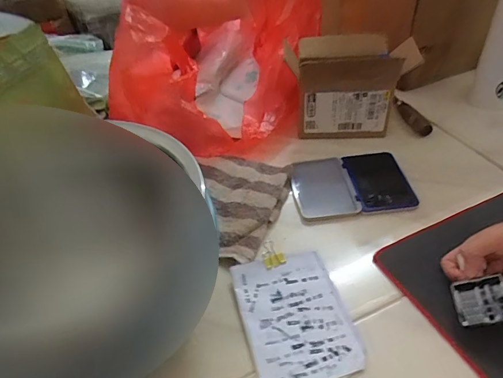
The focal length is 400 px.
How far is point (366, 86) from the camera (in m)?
0.587
